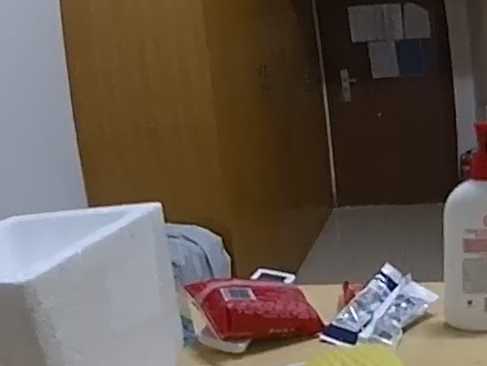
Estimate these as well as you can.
Prompt: Measured lengthwise in real life, which is shorter, the white foam box at [51, 318] or the red pack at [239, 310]? Return JSON.
Response: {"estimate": "red pack"}

Prompt: The red pack: which way does the white foam box at [51, 318] have to move to get there, right or left? Return JSON.
Response: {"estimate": "right"}

Prompt: Destination is the red pack. Moving the white foam box at [51, 318] there: closer to the camera or farther from the camera? Return JSON.
Response: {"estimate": "farther"}

